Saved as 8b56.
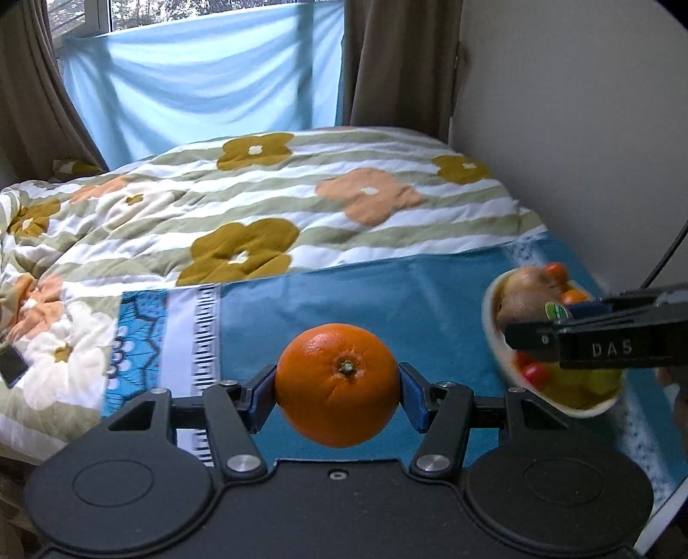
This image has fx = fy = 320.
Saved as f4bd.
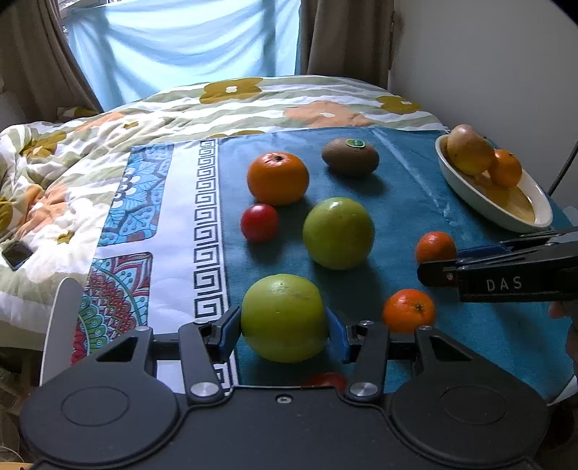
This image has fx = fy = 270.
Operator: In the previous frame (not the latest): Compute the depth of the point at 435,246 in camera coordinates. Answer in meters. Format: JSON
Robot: {"value_m": 0.729}
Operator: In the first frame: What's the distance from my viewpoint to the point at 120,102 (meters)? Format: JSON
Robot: {"value_m": 1.006}
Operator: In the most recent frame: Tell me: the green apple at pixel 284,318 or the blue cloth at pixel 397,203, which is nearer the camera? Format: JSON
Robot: {"value": "green apple"}
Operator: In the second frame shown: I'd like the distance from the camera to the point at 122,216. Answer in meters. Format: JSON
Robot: {"value_m": 0.247}
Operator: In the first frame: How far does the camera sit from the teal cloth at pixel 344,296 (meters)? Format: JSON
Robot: {"value_m": 0.358}
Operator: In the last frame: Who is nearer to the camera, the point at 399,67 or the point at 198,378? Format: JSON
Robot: {"value": "point at 198,378"}
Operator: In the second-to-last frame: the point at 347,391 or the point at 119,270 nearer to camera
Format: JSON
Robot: {"value": "point at 347,391"}
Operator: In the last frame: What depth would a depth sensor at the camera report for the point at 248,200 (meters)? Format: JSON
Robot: {"value_m": 0.265}
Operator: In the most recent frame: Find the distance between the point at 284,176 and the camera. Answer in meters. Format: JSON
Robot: {"value_m": 0.233}
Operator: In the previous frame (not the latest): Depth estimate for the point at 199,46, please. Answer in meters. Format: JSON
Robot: {"value_m": 0.973}
